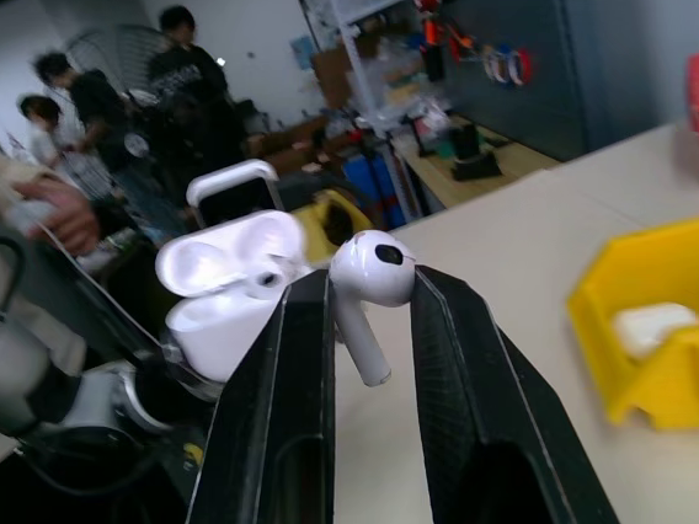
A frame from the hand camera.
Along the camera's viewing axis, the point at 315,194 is 28 cm out.
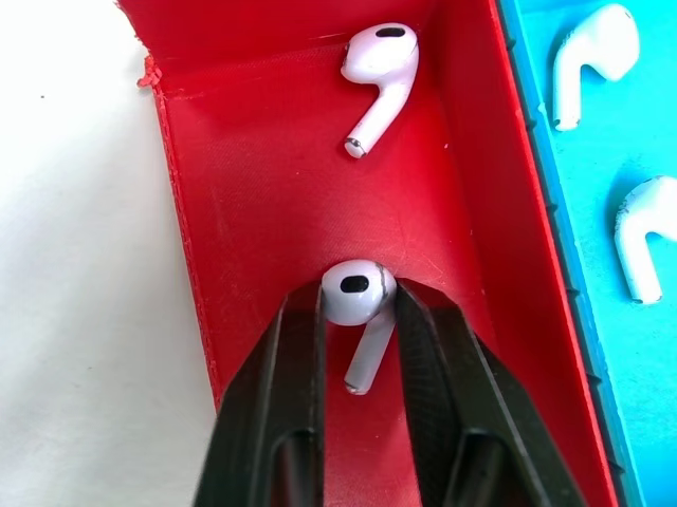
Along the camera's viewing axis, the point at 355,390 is 10 cm out.
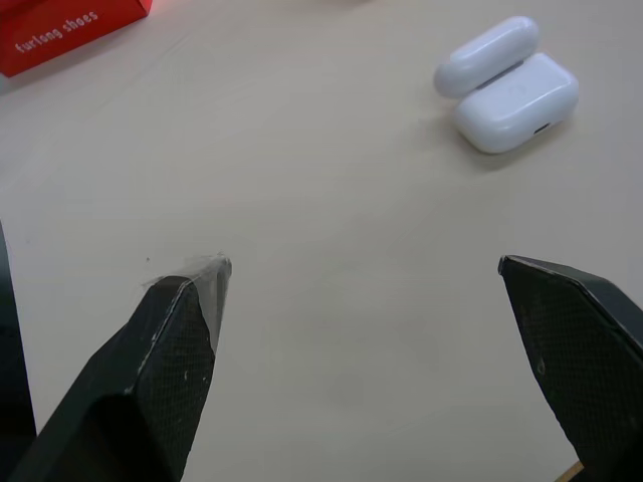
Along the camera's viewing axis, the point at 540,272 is 8 cm out.
